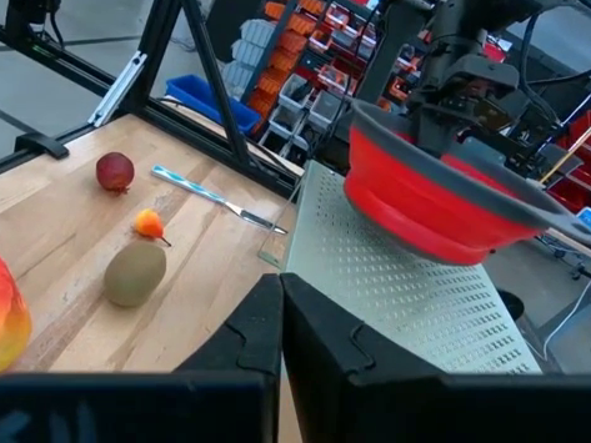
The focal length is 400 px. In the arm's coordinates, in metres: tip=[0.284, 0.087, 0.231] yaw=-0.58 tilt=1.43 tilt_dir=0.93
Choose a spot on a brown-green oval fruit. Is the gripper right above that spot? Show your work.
Brown-green oval fruit: at (138, 267)
Spot straight below the gripper: below the image
Gap right in the image ≈ -0.034 m
Gap up in the image ≈ 0.216 m
Image right, in the arm's axes = (cos(yaw), sin(yaw)) = (cos(-0.58), sin(-0.58)) = (0.836, -0.548)
Image up, in the arm's axes = (-sin(yaw), cos(yaw)) = (0.548, 0.836)
Move = gap right * image right + gap up * image up = -0.034 * (0.836, -0.548) + 0.216 * (0.548, 0.836) = (0.090, 0.199) m
Target = tip + move = (0.284, 0.087) + (0.090, 0.199) = (0.374, 0.286) m
Length of the move = sqrt(0.090^2 + 0.199^2) = 0.218 m
Lined up (within 0.02 m)? 0.218 >= 0.02, so no
